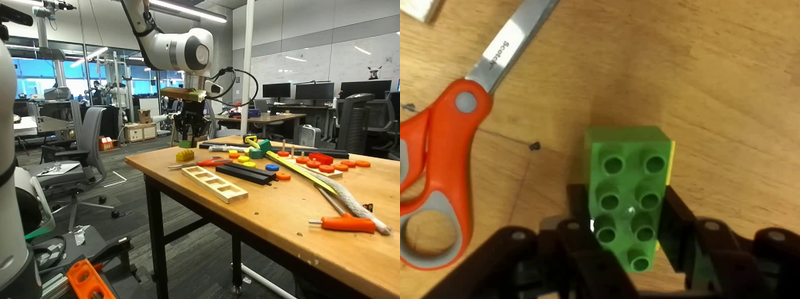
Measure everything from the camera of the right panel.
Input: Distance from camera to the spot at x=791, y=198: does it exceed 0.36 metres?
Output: No
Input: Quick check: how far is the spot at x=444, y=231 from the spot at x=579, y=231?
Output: Roughly 0.118 metres
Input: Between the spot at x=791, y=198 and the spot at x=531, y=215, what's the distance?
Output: Roughly 0.165 metres
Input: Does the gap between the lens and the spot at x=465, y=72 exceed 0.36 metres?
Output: No
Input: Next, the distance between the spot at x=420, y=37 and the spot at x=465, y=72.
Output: Roughly 0.027 metres
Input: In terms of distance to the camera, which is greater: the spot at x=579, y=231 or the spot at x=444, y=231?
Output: The spot at x=444, y=231
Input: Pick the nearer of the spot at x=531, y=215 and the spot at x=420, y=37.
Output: The spot at x=420, y=37
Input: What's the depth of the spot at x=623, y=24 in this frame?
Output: Roughly 0.201 metres
